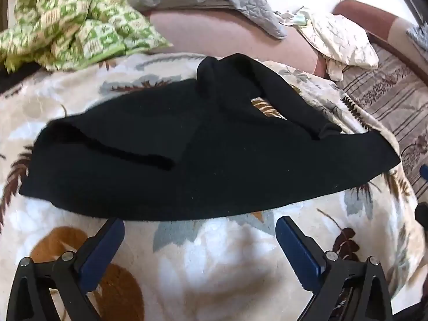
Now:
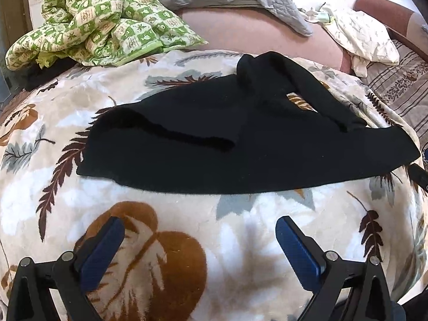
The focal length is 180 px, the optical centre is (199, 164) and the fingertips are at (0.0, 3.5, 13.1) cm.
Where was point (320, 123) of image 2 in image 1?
[288, 131]
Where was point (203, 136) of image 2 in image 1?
[142, 153]
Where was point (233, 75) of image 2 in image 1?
[193, 80]
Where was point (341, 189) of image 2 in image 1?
[310, 207]
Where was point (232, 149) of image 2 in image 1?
[175, 167]
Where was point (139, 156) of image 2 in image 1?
[75, 175]
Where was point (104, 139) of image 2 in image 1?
[45, 156]
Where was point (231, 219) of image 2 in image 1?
[170, 252]
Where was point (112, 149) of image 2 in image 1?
[52, 167]
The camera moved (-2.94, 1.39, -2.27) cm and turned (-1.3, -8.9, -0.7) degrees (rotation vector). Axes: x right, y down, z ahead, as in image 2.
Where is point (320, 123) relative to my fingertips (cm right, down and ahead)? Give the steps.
Same point in image 1: (288, 131)
Lens distortion: too large to triangulate
Depth by eye ≈ 22.0 cm
Right of the camera ≈ 18.0 cm
Down from the camera ≈ -6.1 cm
From the fingertips = (right, down, depth) - fingertips = (18.0, -6.1, 22.0) - (0.0, 3.5, 13.1) = (18.0, -9.6, 8.9) cm
If I closed now, would that point be between the fingertips? no
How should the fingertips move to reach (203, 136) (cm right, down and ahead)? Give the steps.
Same point in image 1: (142, 153)
Lens distortion: too large to triangulate
Depth by eye ≈ 17.1 cm
Right of the camera = (x - centre x) × depth / focal length = (203 - 199) × 17.1 / 180 = 0.4 cm
Down from the camera = (y - centre y) × depth / focal length = (136 - 164) × 17.1 / 180 = -2.7 cm
From the fingertips = (right, down, depth) - fingertips = (0.4, -2.7, 17.1) - (0.0, 3.5, 13.1) = (0.4, -6.2, 4.0) cm
If I closed now, would that point be between the fingertips? no
